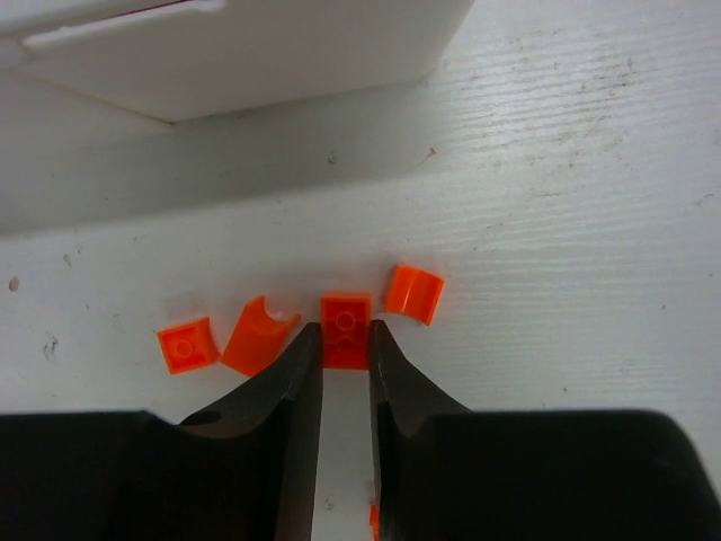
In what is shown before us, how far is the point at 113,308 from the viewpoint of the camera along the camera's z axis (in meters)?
0.162

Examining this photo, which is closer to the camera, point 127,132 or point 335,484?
point 127,132

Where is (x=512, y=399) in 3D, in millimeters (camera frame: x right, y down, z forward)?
(51, 43, 152)

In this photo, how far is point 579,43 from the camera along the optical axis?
13.5cm

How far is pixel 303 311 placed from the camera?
15.5 cm

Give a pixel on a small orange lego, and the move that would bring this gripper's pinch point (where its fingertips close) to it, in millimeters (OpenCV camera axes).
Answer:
(345, 327), offset (0, -2, -5)

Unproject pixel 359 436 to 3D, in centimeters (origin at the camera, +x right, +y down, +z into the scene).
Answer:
(-0.1, 5.8, 15.9)

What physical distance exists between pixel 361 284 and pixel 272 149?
5.4 centimetres

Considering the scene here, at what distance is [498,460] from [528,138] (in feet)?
0.426

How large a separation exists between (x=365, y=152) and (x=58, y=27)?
3.73 inches

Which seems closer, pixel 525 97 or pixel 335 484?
pixel 525 97

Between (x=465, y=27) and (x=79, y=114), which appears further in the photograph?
(x=465, y=27)

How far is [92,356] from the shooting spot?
6.52 inches

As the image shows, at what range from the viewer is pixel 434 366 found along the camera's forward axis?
0.502 feet

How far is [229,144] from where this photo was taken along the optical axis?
15.0 cm

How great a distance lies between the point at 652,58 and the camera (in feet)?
0.439

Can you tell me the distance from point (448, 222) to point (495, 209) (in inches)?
0.61

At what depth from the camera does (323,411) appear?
159 millimetres
